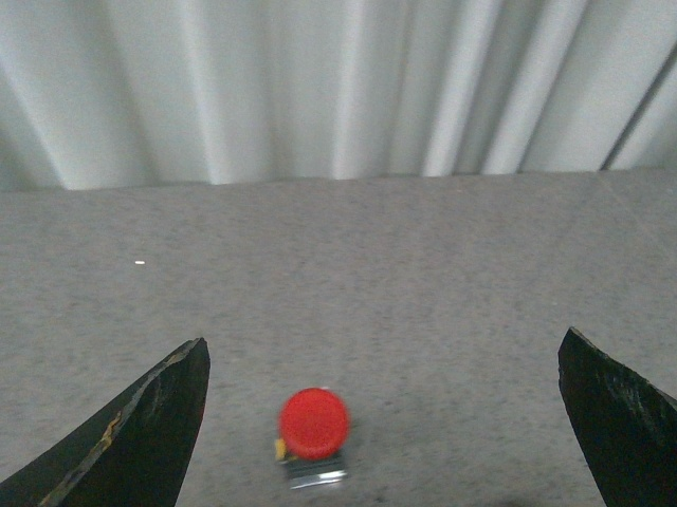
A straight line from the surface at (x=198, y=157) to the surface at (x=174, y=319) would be 197 mm long.
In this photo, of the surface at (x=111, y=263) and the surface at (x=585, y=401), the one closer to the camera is the surface at (x=585, y=401).
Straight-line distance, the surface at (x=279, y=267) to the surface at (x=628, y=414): 352 mm.
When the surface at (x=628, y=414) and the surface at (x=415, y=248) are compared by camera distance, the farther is the surface at (x=415, y=248).
